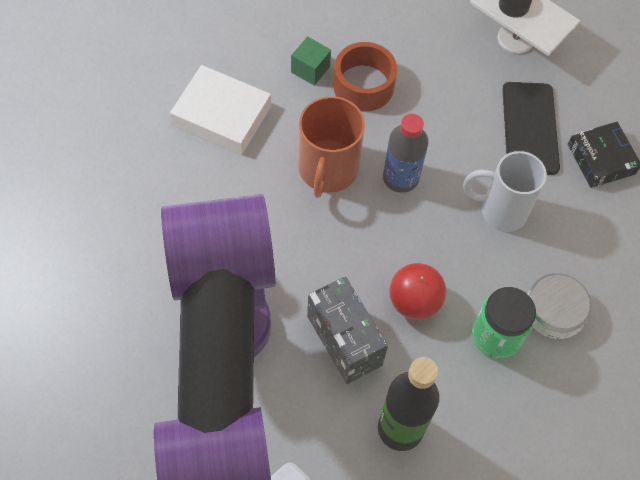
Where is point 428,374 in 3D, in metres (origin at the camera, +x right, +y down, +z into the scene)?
(0.116, 0.144, 1.045)

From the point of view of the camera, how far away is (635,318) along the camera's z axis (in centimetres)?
133.2

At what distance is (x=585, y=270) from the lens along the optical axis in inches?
53.59

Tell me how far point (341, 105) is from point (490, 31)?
33.6cm

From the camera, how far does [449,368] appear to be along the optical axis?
4.237 feet

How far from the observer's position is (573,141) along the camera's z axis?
1428mm

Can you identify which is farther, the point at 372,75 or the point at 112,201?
the point at 372,75

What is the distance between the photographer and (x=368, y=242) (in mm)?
1369

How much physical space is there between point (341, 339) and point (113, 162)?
0.45 meters

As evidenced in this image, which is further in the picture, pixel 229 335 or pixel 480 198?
pixel 480 198

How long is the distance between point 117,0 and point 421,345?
0.73 meters

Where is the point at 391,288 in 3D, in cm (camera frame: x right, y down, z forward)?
(9.4, 6.4, 129.0)

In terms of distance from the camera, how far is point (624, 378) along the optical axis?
4.242 ft

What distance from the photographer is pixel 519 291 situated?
1240mm

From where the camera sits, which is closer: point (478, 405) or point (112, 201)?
point (478, 405)

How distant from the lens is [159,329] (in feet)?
4.27

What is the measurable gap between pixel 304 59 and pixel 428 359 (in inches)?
22.84
